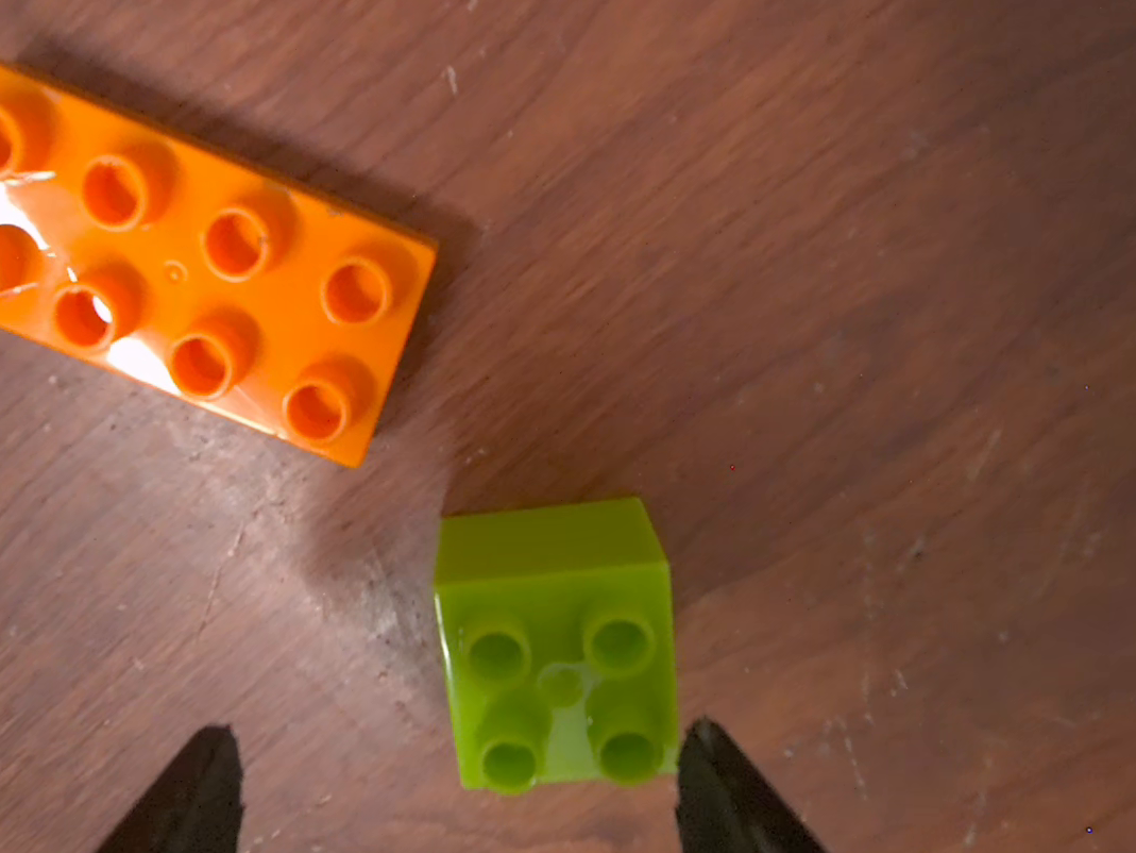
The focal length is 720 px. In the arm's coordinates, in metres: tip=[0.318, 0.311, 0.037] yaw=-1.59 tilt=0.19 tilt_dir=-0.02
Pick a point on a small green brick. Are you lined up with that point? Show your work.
Small green brick: at (555, 654)
Going straight down, the gripper lands at: (467, 737)
Gap right in the picture ≈ 0.012 m
Gap up in the picture ≈ 0.011 m
Picture right, in the arm's axes = (cos(yaw), sin(yaw)) = (cos(-1.59), sin(-1.59)) = (-0.019, -1.000)
Picture up, in the arm's axes = (-sin(yaw), cos(yaw)) = (1.000, -0.019)
Move = gap right × picture right + gap up × picture up = 0.012 × (-0.019, -1.000) + 0.011 × (1.000, -0.019) = (0.011, -0.012) m
Target = tip + move = (0.318, 0.311) + (0.011, -0.012) = (0.329, 0.299) m
Distance to move = √(0.011² + (-0.012)²) = 0.016 m
Lined up (within 0.02 m)? 0.016 < 0.02, so yes
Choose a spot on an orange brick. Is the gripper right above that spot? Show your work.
Orange brick: at (179, 261)
Going straight down, the gripper lands at: (467, 737)
Gap right in the picture ≈ -0.040 m
Gap up in the picture ≈ 0.059 m
Picture right, in the arm's axes = (cos(yaw), sin(yaw)) = (cos(-1.59), sin(-1.59)) = (-0.019, -1.000)
Picture up, in the arm's axes = (-sin(yaw), cos(yaw)) = (1.000, -0.019)
Move = gap right × picture right + gap up × picture up = -0.040 × (-0.019, -1.000) + 0.059 × (1.000, -0.019) = (0.060, 0.039) m
Target = tip + move = (0.318, 0.311) + (0.060, 0.039) = (0.378, 0.350) m
Distance to move = √(0.060² + 0.039²) = 0.072 m
Lined up (within 0.02 m)? 0.072 ≥ 0.02, so no
